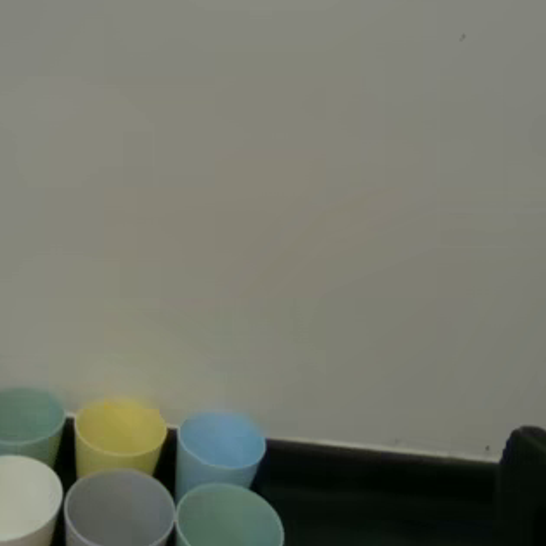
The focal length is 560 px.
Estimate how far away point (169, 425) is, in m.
0.53
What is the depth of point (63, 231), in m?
0.45
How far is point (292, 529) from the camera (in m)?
0.51
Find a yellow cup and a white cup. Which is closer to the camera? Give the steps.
Yellow cup: pixel (120, 425), depth ≈ 48.5 cm
White cup: pixel (9, 505), depth ≈ 39.1 cm
Comparison: 39.1 < 48.5
Answer: white cup
